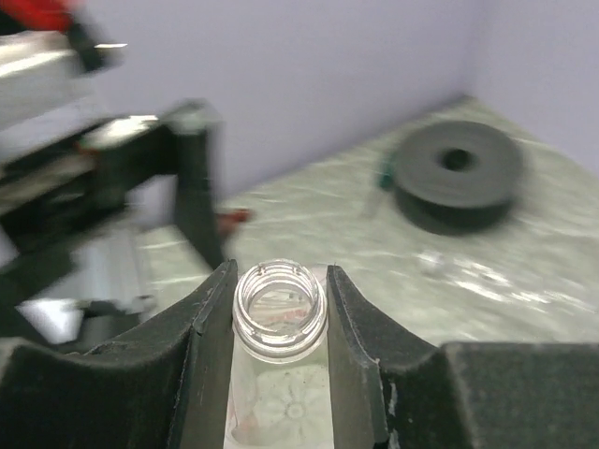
[request] With view-space z negative in front of the camera, would the small bottle at (284,313) or the black disc have a z of greater magnitude? Answer the small bottle at (284,313) or the black disc.
[reply] the black disc
[request] Would a robot that believes the small bottle at (284,313) is further right than the black disc in this view be mistaken?
[reply] yes
[request] In the camera image, which way should you not move to go from the small bottle at (284,313) toward the black disc, left or right?
[reply] left
[request] Suppose the lens is sharp at the distance of the small bottle at (284,313). Is the black disc blurry from being behind the focus or in front of the focus?
[reply] behind the focus
